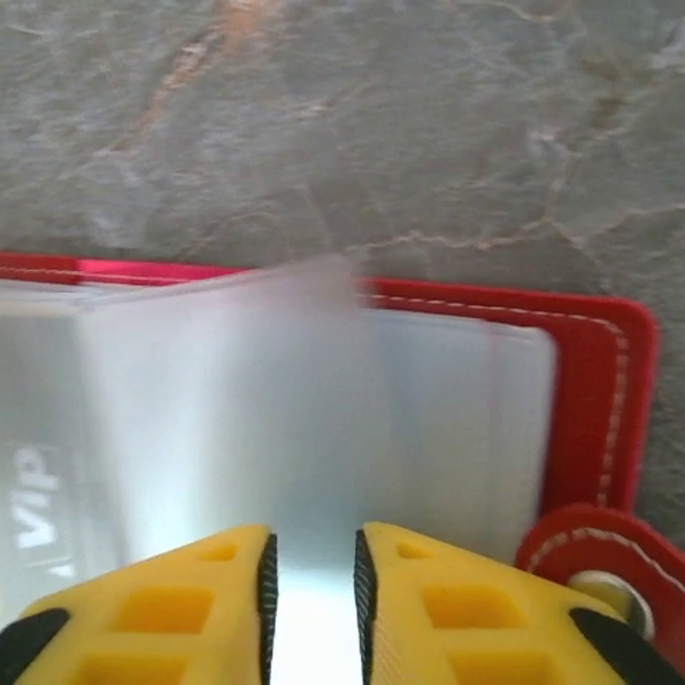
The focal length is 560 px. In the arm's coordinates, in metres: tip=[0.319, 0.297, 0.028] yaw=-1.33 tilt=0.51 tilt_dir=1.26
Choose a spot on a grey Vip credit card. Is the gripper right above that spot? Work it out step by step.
Grey Vip credit card: at (29, 531)
Where the gripper would land: (324, 539)
Error right in the picture ≈ -0.071 m
Error up in the picture ≈ -0.016 m
Picture right, in the arm's axes = (cos(yaw), sin(yaw)) = (cos(-1.33), sin(-1.33)) = (0.238, -0.971)
Picture up, in the arm's axes = (-sin(yaw), cos(yaw)) = (0.971, 0.238)
Move = error right * picture right + error up * picture up = -0.071 * (0.238, -0.971) + (-0.016) * (0.971, 0.238) = (-0.032, 0.065) m
Target = tip + move = (0.319, 0.297) + (-0.032, 0.065) = (0.287, 0.362) m
Length of the move = sqrt((-0.032)^2 + 0.065^2) = 0.072 m
Lined up (within 0.02 m)? 0.072 >= 0.02, so no
